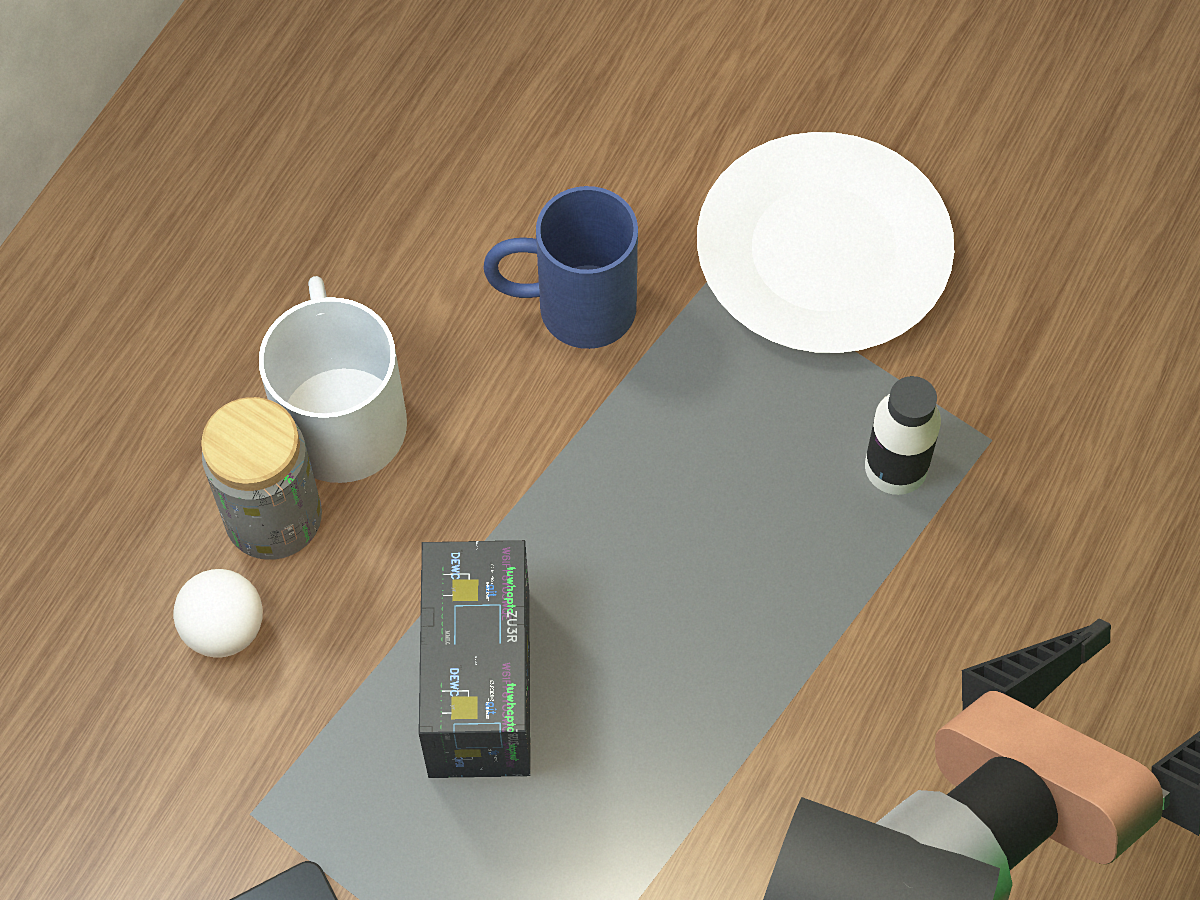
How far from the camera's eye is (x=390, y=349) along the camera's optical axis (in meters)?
1.533

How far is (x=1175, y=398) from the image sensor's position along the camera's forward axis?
162.4 cm

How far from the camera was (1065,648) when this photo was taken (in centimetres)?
138.8

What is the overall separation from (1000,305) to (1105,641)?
1.076 ft

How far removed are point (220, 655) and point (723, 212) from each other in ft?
1.551

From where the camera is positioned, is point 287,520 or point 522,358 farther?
point 522,358

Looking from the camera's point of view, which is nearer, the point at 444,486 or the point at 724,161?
the point at 444,486

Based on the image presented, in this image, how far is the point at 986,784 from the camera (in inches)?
50.13

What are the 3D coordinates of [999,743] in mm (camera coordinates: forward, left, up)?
(1307, -220, -162)

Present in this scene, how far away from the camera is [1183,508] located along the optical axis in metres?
1.588

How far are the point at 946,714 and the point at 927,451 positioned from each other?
17.0cm

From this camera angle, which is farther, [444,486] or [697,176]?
[697,176]

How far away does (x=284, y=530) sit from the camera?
1.534 metres

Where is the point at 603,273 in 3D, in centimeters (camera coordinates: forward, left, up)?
(155.5, -0.2, 11.6)

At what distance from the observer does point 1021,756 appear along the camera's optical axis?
1.296 meters

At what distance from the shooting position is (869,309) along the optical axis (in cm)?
164.7

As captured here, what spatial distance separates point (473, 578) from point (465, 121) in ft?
1.335

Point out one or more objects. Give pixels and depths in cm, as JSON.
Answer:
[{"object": "ball", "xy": [218, 613], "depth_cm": 149.9}, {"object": "plate", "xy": [825, 242], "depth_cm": 167.5}]
